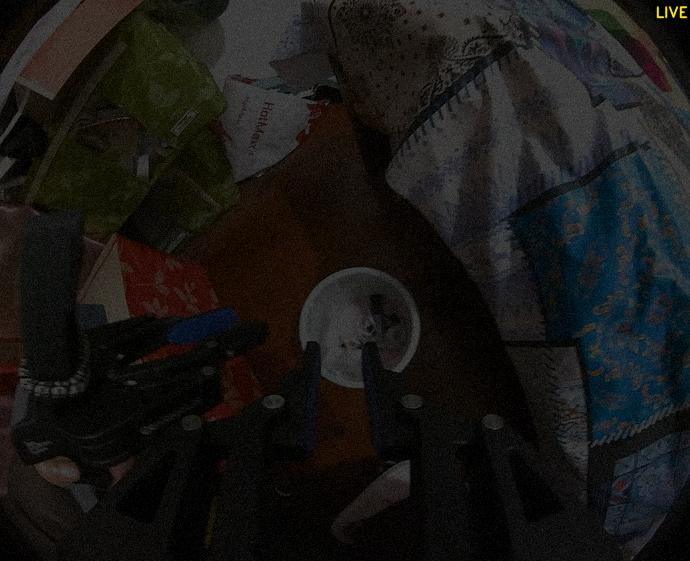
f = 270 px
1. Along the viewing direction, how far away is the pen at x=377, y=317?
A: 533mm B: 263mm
A
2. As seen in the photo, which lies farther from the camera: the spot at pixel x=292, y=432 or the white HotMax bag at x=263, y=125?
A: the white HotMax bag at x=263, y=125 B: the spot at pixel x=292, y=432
A
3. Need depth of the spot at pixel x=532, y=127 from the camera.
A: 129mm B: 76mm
A
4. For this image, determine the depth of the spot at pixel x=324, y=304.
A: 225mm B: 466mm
B
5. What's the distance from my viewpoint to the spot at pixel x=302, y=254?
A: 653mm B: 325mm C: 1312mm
A
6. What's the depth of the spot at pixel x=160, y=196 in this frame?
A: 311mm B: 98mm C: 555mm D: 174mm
C
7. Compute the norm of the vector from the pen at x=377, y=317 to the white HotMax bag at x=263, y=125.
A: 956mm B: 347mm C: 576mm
C
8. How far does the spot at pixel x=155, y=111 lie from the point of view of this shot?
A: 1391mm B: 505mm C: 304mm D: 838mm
C
